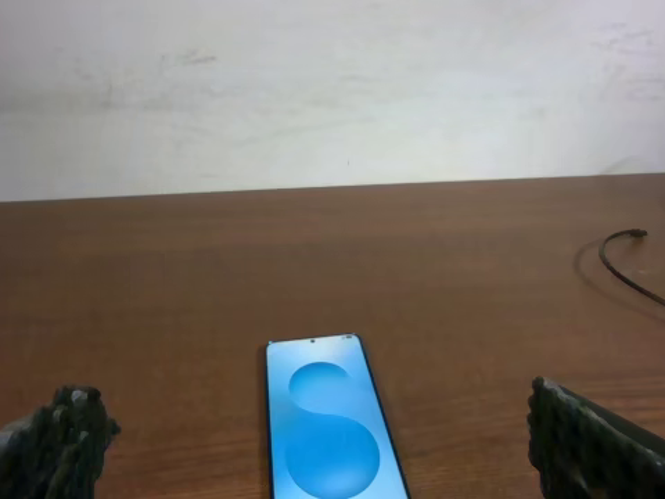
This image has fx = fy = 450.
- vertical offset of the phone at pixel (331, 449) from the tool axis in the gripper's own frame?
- 0.156 m down
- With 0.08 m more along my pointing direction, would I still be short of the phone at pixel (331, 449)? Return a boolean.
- True
